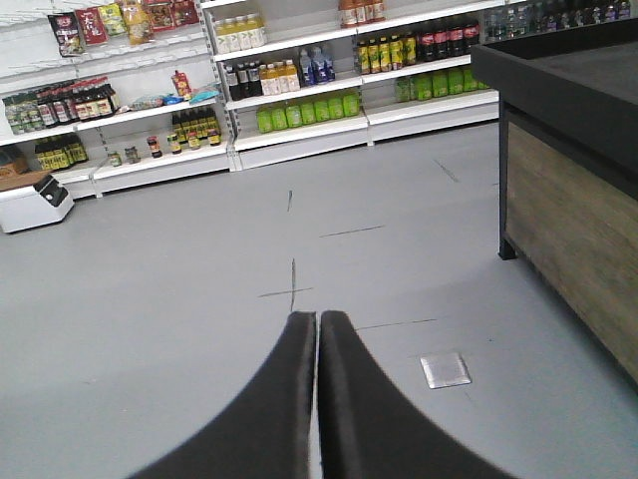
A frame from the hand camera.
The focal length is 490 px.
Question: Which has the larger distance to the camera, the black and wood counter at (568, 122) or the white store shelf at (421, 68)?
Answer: Probably the white store shelf.

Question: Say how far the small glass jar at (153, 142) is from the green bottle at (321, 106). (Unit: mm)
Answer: They're about 1157 millimeters apart.

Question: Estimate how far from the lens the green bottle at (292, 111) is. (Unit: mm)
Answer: 3370 millimeters from the camera.

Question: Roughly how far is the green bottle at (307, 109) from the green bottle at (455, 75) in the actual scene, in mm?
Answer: ~1031 millimeters

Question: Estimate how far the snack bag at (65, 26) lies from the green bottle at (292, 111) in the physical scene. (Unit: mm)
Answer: Just about 1553 millimeters.

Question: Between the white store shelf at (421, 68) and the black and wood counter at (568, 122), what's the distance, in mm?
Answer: Straight line: 2294 millimeters.

